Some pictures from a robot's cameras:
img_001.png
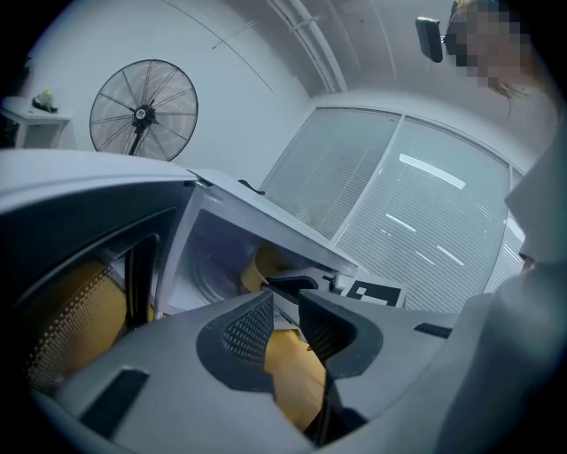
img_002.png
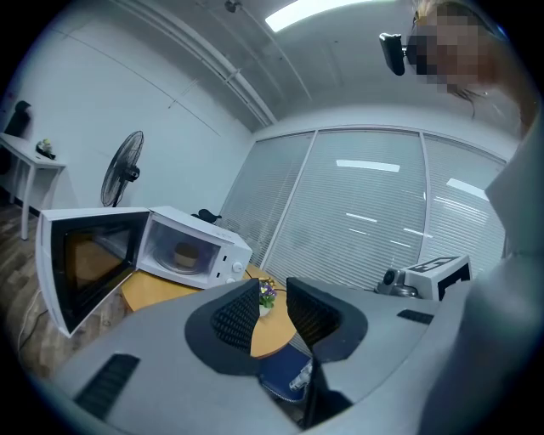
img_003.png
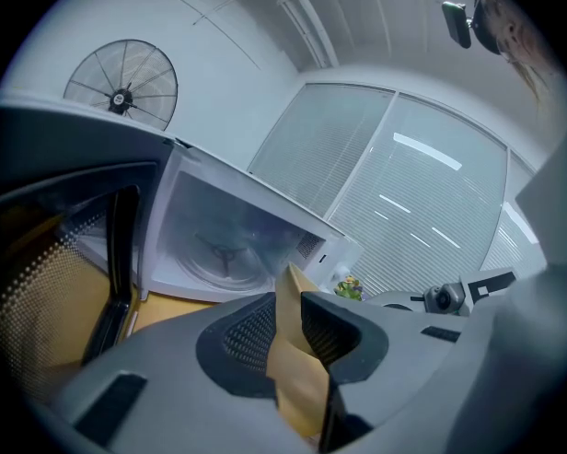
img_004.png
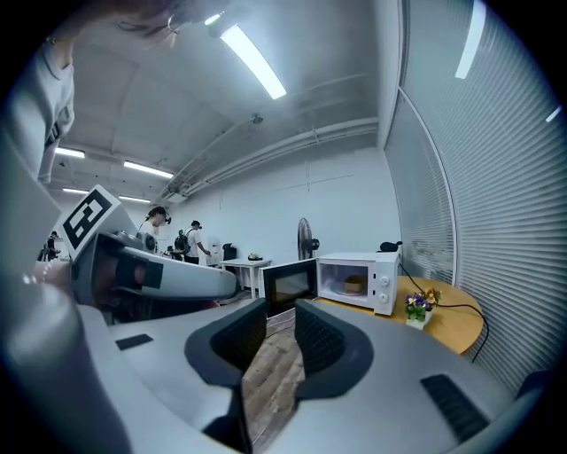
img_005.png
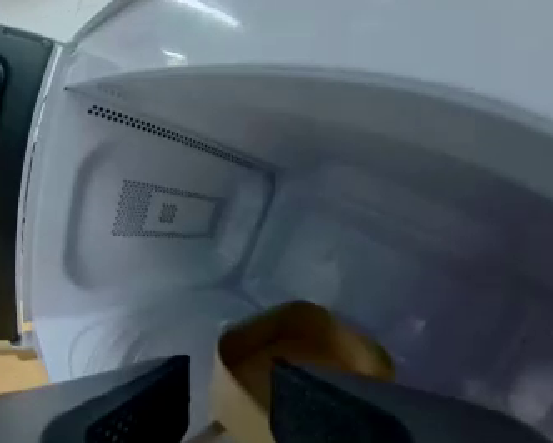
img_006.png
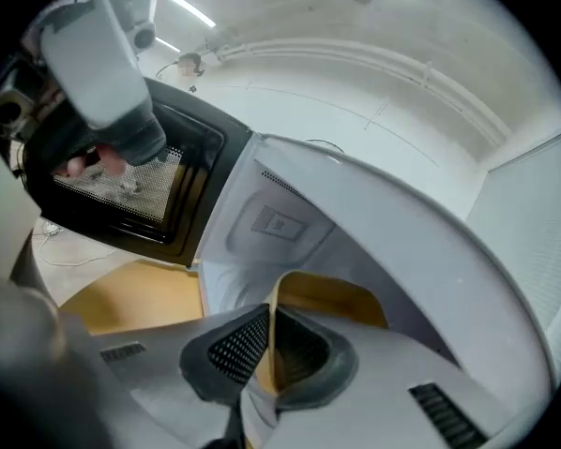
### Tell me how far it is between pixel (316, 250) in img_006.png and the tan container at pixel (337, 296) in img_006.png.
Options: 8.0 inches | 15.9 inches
8.0 inches

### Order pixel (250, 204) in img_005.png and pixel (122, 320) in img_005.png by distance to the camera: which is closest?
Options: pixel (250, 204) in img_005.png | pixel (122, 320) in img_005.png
pixel (122, 320) in img_005.png

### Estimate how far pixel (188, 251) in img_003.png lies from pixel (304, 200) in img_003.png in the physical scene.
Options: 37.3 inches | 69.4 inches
37.3 inches

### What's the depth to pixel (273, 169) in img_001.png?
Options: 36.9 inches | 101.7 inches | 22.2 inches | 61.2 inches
61.2 inches

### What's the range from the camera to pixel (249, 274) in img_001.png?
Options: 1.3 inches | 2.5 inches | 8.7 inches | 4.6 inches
8.7 inches

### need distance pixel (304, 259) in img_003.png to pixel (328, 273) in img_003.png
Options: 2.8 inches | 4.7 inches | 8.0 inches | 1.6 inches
2.8 inches

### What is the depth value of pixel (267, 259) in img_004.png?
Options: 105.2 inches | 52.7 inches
105.2 inches

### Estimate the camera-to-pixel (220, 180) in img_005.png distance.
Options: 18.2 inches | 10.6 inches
10.6 inches

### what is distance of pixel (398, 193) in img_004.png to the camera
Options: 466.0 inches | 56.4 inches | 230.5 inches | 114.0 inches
56.4 inches

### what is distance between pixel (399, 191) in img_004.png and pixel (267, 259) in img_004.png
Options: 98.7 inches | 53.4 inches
98.7 inches

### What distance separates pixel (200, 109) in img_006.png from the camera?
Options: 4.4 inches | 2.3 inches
4.4 inches

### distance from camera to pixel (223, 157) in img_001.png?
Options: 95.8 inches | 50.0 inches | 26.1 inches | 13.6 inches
50.0 inches

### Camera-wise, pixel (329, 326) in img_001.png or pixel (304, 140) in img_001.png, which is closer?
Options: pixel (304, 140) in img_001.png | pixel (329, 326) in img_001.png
pixel (329, 326) in img_001.png

